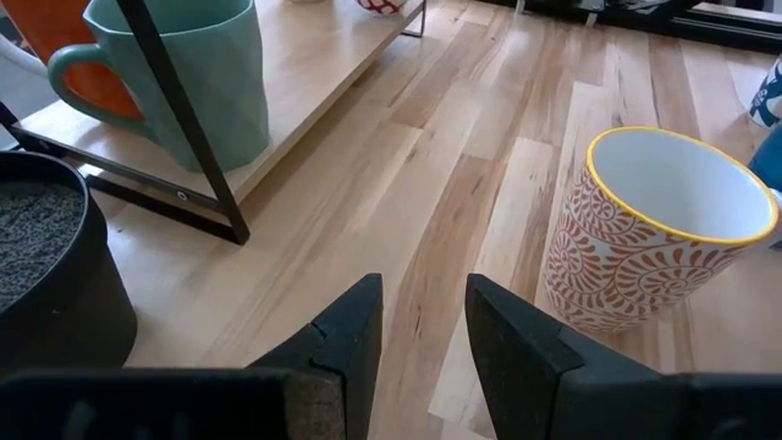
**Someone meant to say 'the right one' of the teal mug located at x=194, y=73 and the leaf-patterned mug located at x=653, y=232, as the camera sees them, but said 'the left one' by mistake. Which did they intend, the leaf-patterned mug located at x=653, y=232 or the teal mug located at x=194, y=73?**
The leaf-patterned mug

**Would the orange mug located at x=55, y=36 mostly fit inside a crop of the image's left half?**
Yes

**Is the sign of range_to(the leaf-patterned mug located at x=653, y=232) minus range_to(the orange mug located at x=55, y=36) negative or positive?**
Negative

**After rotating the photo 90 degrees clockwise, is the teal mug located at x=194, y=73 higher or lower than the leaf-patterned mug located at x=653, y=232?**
Higher

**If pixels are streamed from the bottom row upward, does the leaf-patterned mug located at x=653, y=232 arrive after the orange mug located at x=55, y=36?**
No

